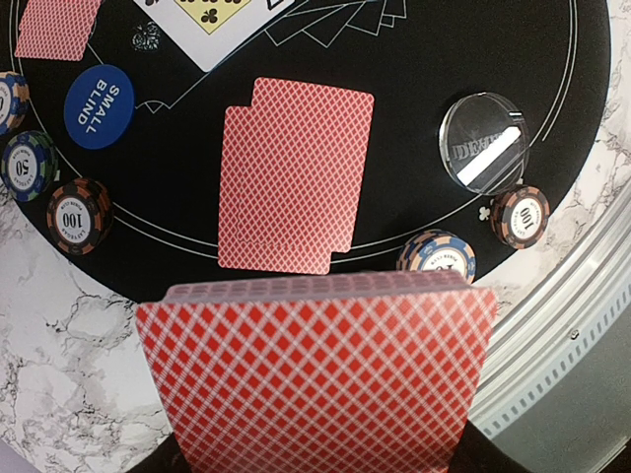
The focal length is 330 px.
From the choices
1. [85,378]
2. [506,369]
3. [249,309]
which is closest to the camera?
[249,309]

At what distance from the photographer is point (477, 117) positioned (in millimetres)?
165

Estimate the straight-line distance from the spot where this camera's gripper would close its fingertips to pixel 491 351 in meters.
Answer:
0.189

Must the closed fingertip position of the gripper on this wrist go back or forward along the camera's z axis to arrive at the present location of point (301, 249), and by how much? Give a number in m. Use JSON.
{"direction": "forward", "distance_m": 0.091}

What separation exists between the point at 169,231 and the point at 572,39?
298 millimetres

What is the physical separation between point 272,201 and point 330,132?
0.156ft

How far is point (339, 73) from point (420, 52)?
0.048 m

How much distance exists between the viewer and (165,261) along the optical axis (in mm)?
178

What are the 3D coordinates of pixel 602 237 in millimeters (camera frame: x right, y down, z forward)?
(235, -4, 210)

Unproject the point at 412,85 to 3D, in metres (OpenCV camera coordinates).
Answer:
(0.050, -0.086, 0.163)

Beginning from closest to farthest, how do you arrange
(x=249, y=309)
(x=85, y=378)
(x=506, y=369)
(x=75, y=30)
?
(x=249, y=309) → (x=75, y=30) → (x=85, y=378) → (x=506, y=369)

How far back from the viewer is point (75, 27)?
0.131 metres

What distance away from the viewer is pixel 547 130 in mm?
177

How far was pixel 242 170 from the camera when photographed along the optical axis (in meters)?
0.168

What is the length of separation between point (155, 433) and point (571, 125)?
0.393m

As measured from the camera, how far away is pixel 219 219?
174 mm

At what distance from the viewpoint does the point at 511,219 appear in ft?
0.579

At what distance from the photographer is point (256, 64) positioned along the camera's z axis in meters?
0.153

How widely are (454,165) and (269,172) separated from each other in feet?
0.328

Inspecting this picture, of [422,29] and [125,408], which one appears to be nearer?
[422,29]

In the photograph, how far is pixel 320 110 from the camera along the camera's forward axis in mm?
163

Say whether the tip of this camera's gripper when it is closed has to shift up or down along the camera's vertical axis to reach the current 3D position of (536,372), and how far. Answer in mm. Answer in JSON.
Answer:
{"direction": "down", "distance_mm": 65}

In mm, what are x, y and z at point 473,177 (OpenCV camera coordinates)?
(86, -37, 173)

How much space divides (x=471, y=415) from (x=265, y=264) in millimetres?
225

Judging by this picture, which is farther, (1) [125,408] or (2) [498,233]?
(1) [125,408]

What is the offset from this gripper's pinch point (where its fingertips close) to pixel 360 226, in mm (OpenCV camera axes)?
(20, -63, 90)

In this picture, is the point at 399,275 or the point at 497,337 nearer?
the point at 399,275
